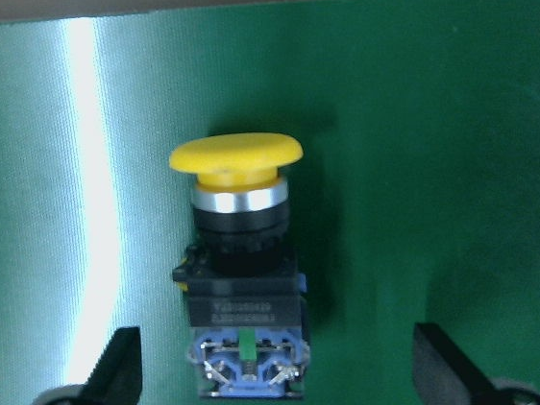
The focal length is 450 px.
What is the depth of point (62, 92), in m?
0.152
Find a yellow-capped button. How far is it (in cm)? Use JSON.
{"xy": [240, 160], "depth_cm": 12.3}
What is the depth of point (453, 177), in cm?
14.3
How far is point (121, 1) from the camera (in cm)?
21.4
